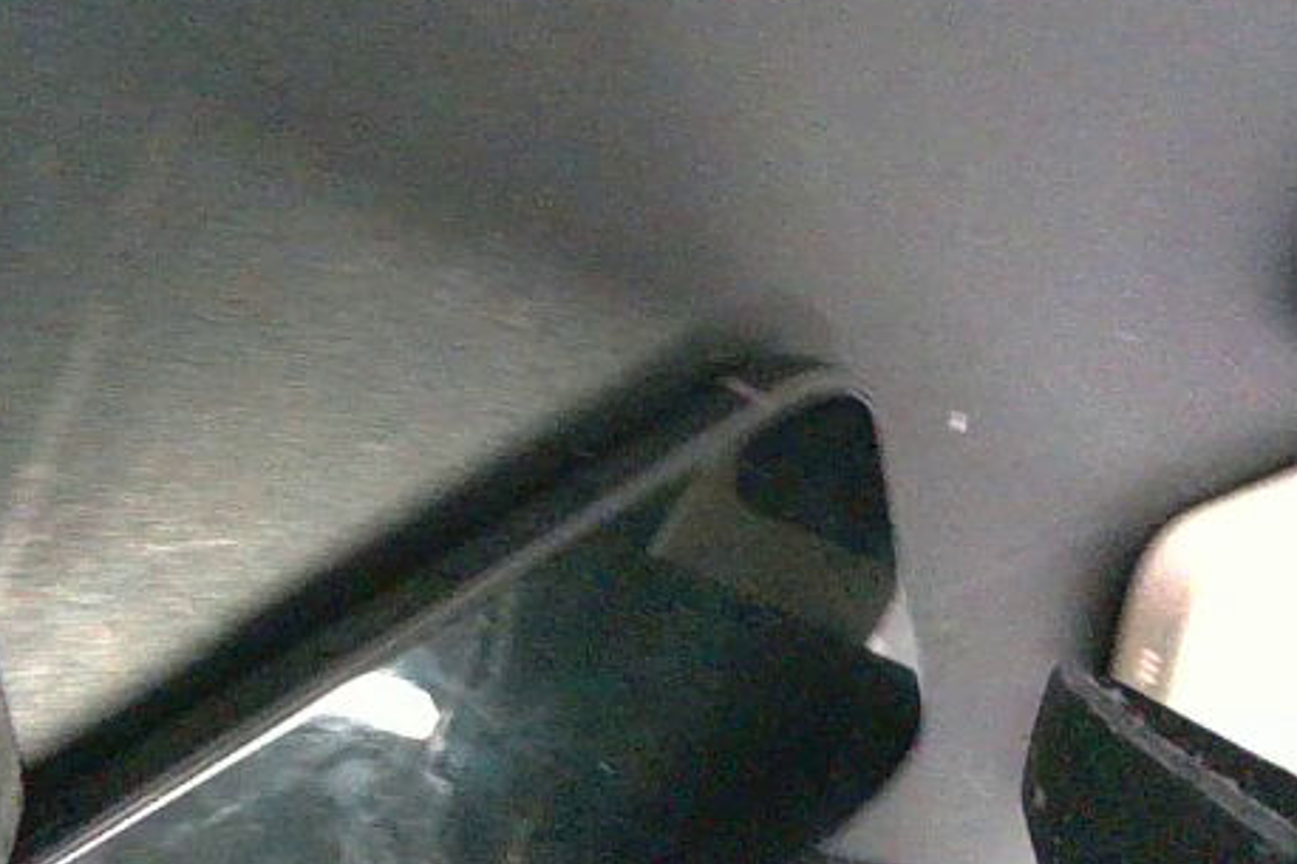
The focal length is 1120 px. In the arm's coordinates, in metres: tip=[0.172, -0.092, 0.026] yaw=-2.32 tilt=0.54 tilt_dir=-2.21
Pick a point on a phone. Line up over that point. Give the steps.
Phone: at (511, 854)
Going straight down, the gripper lands at: (421, 619)
Gap right in the picture ≈ 0.009 m
Gap up in the picture ≈ -0.034 m
Picture right, in the arm's axes = (cos(yaw), sin(yaw)) = (cos(-2.32), sin(-2.32)) = (-0.681, -0.732)
Picture up, in the arm's axes = (-sin(yaw), cos(yaw)) = (0.732, -0.681)
Move = gap right × picture right + gap up × picture up = 0.009 × (-0.681, -0.732) + (-0.034) × (0.732, -0.681) = (-0.031, 0.017) m
Goal = tip + move = (0.172, -0.092) + (-0.031, 0.017) = (0.141, -0.075) m
Length of the move = √((-0.031)² + 0.017²) = 0.035 m
Lined up before moving (within 0.02 m)? 0.035 ≥ 0.02, so no
